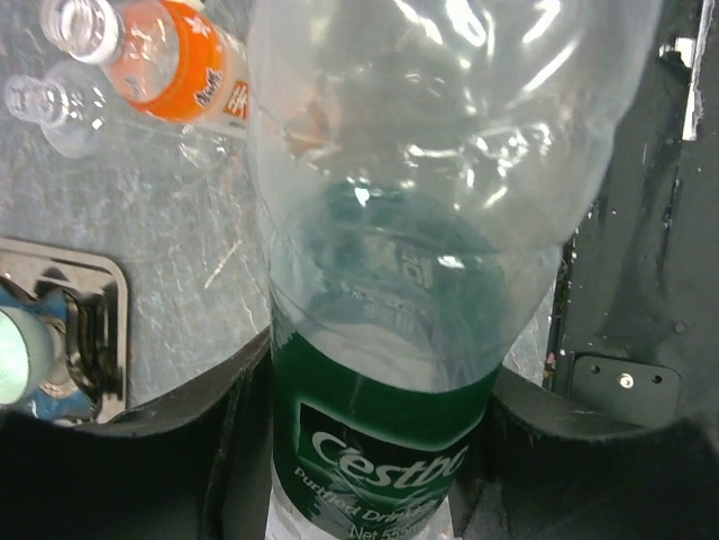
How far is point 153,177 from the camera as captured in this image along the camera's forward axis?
463 millimetres

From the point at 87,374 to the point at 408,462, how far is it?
53.8 centimetres

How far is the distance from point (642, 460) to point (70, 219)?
0.607 metres

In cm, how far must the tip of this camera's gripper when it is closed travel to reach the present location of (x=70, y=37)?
19.2

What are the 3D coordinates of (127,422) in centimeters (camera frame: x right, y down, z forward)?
(-3.7, 2.4, 6.8)

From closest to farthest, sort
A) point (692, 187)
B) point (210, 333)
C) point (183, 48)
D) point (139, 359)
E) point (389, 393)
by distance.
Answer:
point (389, 393)
point (183, 48)
point (692, 187)
point (210, 333)
point (139, 359)

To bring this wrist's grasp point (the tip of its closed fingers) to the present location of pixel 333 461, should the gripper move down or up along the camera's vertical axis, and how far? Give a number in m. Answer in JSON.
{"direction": "down", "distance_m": 0.018}

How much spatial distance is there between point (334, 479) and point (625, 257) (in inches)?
12.04

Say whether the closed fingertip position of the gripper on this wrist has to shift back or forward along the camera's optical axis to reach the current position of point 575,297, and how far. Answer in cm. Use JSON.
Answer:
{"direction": "forward", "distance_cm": 18.4}

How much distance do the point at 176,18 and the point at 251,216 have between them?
216mm

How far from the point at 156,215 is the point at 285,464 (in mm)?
437

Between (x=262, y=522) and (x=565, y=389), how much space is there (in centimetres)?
30.1

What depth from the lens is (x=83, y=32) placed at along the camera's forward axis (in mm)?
200

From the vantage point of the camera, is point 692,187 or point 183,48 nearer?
point 183,48

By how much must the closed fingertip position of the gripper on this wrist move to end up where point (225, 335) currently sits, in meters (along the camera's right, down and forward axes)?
(-0.144, 0.047, 0.304)

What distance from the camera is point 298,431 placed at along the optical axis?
0.284ft

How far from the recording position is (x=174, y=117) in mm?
252

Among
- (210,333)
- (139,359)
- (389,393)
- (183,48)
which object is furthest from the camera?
(139,359)

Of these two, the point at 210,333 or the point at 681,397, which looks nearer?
the point at 681,397

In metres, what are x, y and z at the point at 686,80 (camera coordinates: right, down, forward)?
(0.216, -0.129, 0.293)

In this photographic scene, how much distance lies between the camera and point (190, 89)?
23.8 centimetres

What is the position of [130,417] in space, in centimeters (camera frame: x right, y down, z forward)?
(-3.9, 2.4, 7.3)

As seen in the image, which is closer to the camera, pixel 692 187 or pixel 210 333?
pixel 692 187

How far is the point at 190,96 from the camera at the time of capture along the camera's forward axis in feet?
0.791

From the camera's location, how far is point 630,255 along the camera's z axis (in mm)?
316

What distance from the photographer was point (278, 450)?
9.7 centimetres

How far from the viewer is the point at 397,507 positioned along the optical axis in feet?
0.306
